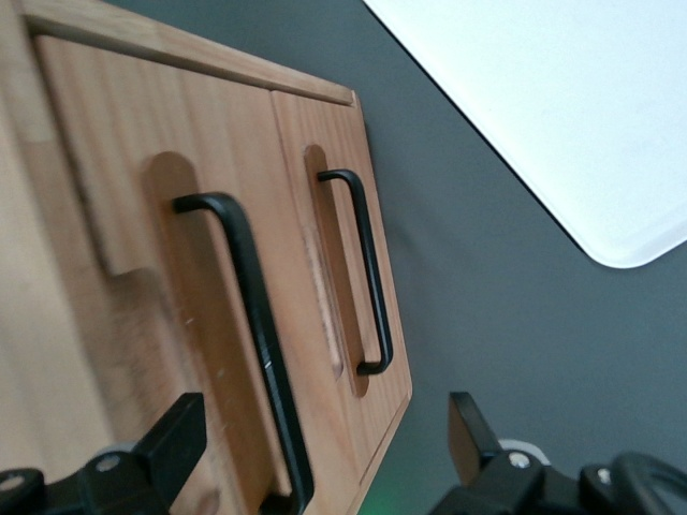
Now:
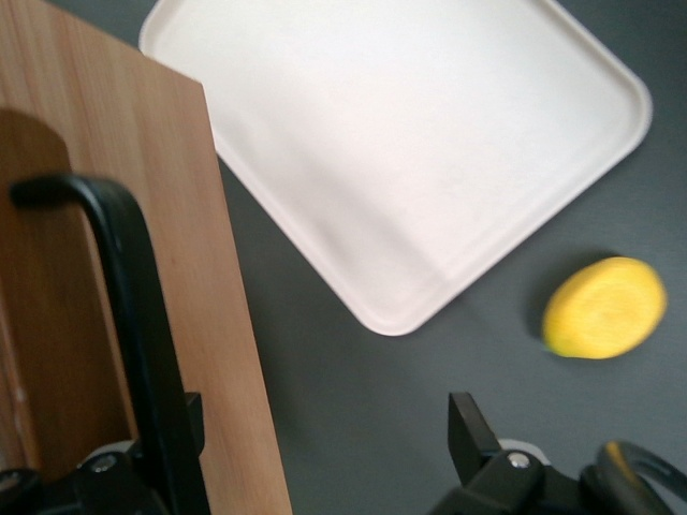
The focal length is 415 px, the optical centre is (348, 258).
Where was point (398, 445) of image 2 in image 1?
[610, 374]
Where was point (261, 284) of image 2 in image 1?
[475, 218]
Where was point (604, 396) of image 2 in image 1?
out of view
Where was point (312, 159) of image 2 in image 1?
[549, 89]
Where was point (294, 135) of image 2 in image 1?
[530, 64]
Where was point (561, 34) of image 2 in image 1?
out of view
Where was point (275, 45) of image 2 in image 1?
out of view
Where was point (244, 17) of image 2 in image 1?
out of view
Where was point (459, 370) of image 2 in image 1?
out of view
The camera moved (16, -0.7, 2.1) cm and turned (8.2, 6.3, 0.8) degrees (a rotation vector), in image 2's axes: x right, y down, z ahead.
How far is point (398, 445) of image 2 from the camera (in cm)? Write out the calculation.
Same point in image 1: (610, 374)
Lens distortion: small
Without the rotation = (610, 374) rotated by (-8.2, -6.3, -0.8) degrees = (563, 428)
Parallax in x = 563 - 398 = 165 px
Pixels from centre = 563 - 348 = 215 px
Depth = (focal length · move right - pixels from centre · move ahead) / parallax = (415 · 16 - 215 · 2.1) / 165 = (6640 - 451.5) / 165 = 6188.5 / 165 = 37.5 cm
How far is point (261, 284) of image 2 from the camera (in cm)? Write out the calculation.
Same point in image 1: (475, 218)
Lens distortion: small
Without the rotation = (475, 218) rotated by (-8.2, -6.3, -0.8) degrees = (426, 276)
Parallax in x = 426 - 261 = 165 px
Pixels from centre = 426 - 348 = 78 px
Depth = (focal length · move right - pixels from centre · move ahead) / parallax = (415 · 16 - 78 · 2.1) / 165 = (6640 - 163.8) / 165 = 6476.2 / 165 = 39.2 cm
